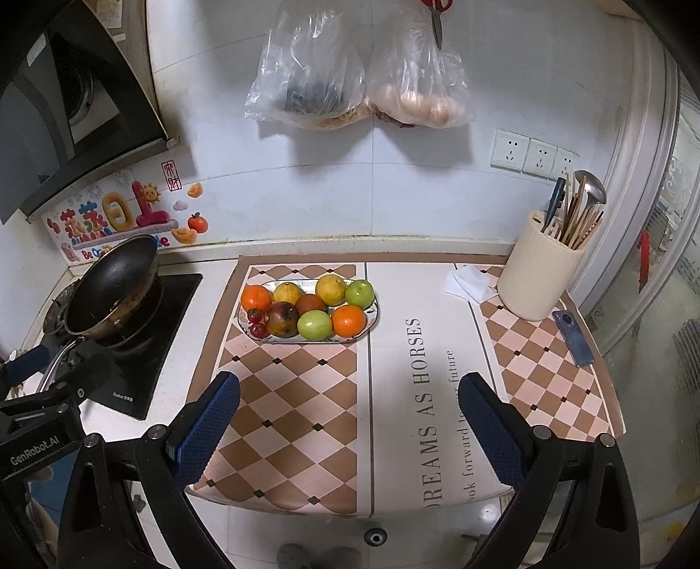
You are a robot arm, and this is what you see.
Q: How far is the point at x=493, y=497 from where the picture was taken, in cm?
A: 29.9 cm.
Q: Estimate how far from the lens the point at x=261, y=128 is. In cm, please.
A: 45.0 cm.
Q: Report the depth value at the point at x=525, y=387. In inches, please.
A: 16.2 in.
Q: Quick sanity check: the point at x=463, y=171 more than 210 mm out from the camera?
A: Yes.
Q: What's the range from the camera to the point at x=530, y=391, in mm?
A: 403 mm.
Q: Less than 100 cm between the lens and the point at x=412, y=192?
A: Yes.
